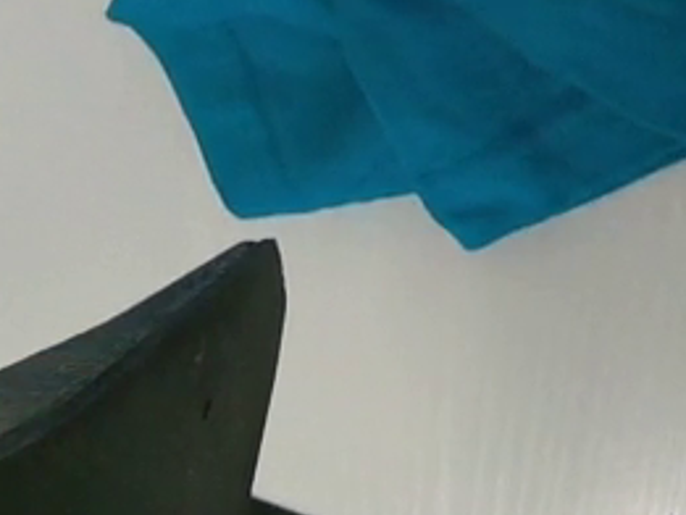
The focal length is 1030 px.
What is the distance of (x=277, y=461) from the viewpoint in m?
0.315

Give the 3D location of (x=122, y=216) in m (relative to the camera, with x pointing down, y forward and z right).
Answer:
(-0.013, 0.309, -0.062)

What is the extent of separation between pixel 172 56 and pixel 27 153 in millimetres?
75

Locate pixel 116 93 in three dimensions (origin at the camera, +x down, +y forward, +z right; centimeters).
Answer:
(-4.6, 29.2, -6.1)

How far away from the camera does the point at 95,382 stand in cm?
10.1

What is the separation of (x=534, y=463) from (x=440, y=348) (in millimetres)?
39

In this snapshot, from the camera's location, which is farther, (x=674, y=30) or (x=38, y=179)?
(x=38, y=179)

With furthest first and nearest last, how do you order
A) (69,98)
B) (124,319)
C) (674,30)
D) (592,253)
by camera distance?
1. (69,98)
2. (592,253)
3. (674,30)
4. (124,319)

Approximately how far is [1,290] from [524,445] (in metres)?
0.177

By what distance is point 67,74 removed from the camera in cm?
29.9

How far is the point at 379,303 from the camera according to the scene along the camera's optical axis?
27.3 cm

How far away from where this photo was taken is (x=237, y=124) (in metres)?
0.263

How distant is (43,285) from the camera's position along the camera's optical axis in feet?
1.109

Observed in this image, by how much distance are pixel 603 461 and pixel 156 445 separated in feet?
0.567

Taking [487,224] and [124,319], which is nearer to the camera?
[124,319]

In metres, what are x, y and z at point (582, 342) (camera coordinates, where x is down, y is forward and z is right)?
(0.020, 0.246, 0.057)

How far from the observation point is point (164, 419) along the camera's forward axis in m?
0.110

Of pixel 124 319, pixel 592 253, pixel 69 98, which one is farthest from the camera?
pixel 69 98

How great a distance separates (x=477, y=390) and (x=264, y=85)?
9.4 centimetres

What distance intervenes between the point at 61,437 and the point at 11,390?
0.013 m

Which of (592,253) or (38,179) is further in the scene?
(38,179)

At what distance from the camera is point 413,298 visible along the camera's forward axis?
0.266 meters

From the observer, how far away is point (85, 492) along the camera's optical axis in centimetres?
9.4
